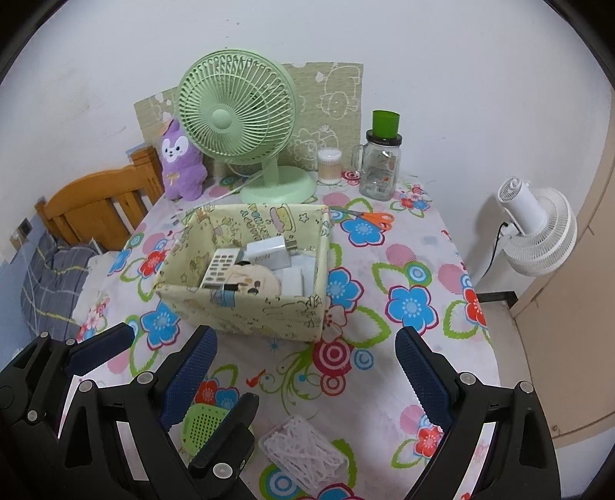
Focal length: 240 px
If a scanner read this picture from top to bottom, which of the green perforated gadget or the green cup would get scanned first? The green cup
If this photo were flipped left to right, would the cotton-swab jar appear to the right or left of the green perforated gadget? Left
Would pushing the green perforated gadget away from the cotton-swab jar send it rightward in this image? No
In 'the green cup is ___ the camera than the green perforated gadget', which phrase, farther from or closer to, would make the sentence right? Farther from
